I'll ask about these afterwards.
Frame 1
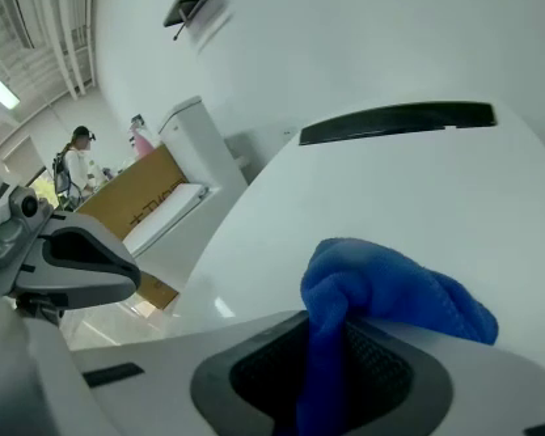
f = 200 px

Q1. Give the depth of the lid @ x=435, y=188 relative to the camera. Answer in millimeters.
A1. It's about 132 millimetres away.

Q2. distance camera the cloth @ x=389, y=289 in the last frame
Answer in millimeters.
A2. I'd say 85 millimetres.

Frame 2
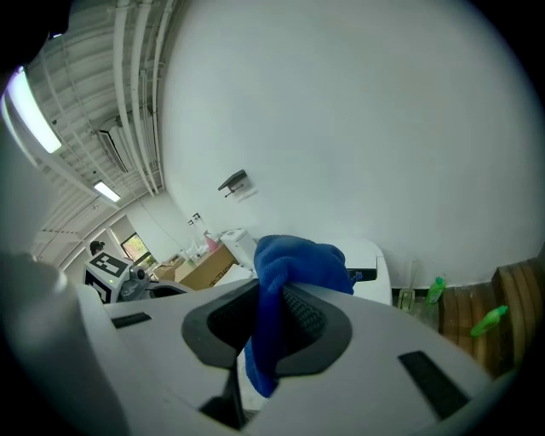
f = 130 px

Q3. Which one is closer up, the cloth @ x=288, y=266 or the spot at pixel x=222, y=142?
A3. The cloth @ x=288, y=266 is the nearer one.

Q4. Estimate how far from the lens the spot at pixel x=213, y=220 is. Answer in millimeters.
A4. Approximately 1813 millimetres.

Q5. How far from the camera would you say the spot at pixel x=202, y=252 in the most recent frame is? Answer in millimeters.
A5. It's about 1302 millimetres away.

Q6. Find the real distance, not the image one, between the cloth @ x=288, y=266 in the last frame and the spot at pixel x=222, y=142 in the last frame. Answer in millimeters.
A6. Looks like 955 millimetres.

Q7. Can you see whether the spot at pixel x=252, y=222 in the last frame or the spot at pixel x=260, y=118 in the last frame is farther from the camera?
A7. The spot at pixel x=252, y=222 in the last frame is further.

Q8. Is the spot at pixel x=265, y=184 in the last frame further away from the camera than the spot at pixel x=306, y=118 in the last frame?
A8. yes

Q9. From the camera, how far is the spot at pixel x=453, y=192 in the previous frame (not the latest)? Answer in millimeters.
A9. About 119 millimetres from the camera.

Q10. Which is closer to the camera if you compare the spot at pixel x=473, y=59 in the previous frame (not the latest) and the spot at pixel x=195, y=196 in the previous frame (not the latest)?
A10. That's the spot at pixel x=473, y=59 in the previous frame (not the latest).

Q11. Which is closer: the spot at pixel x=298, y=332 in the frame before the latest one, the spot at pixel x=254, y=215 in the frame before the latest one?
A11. The spot at pixel x=298, y=332 in the frame before the latest one, I think.

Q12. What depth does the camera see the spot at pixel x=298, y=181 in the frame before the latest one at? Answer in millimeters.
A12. 260 millimetres.

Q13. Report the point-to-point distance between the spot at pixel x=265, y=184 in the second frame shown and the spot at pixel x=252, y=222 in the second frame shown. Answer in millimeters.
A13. Around 432 millimetres.

